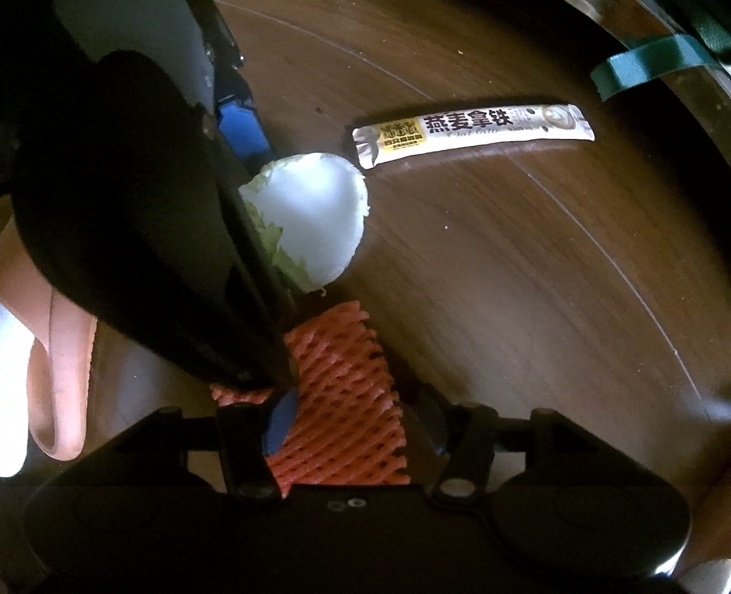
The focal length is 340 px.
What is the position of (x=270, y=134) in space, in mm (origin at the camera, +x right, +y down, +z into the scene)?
(-52, -102, 174)

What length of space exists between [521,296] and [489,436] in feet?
0.323

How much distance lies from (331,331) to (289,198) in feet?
0.197

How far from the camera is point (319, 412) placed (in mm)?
147

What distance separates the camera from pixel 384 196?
0.541 feet

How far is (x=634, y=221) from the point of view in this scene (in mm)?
149

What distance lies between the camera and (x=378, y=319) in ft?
0.529

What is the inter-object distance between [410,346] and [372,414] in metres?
0.037

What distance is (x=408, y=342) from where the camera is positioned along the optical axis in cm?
15.9

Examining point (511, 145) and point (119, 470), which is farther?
point (511, 145)

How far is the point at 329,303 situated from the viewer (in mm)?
164

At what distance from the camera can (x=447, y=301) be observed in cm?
15.8

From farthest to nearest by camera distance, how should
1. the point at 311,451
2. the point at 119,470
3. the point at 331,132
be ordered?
the point at 331,132
the point at 311,451
the point at 119,470

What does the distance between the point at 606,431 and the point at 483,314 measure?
104mm

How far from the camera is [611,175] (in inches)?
5.96

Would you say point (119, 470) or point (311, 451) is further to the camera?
point (311, 451)

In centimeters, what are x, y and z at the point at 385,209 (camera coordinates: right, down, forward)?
(1.3, -5.0, 16.4)

